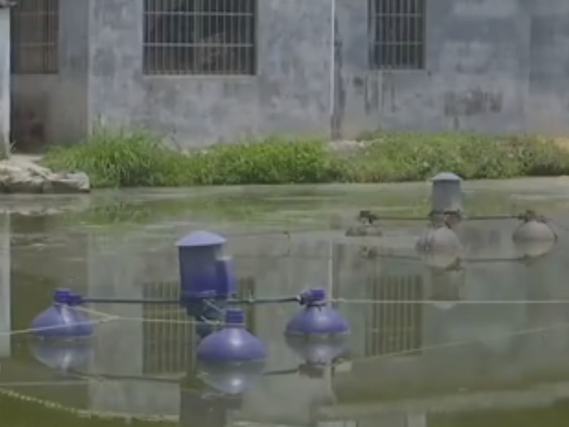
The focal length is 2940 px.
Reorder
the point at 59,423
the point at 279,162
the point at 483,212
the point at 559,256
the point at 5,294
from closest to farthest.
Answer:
1. the point at 59,423
2. the point at 5,294
3. the point at 559,256
4. the point at 483,212
5. the point at 279,162

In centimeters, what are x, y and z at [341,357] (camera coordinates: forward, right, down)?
(1731, 33, 85)

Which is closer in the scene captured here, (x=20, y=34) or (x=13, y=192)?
(x=13, y=192)

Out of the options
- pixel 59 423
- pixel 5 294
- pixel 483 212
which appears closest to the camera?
pixel 59 423

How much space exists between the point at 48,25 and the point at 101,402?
83.8 ft

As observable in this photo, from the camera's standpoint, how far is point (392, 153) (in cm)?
3999

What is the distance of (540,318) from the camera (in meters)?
19.7

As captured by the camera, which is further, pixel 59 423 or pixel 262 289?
pixel 262 289

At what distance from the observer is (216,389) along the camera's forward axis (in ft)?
51.3

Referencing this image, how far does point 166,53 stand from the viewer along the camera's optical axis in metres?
40.0

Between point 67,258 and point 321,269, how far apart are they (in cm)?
223

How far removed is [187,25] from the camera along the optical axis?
40.1m

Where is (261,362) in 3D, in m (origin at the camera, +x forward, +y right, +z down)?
(16.63, -0.13, 0.84)

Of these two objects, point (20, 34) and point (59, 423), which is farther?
point (20, 34)

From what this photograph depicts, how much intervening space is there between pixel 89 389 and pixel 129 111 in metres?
23.9

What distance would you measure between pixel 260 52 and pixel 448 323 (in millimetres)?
21703

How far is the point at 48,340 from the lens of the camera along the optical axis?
700 inches

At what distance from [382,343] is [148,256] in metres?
6.71

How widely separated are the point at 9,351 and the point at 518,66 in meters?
27.3

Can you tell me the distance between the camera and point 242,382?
15913 mm

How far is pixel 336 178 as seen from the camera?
127 ft

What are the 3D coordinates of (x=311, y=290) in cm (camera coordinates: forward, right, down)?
(1863, 17, 49)

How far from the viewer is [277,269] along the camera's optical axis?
23406mm
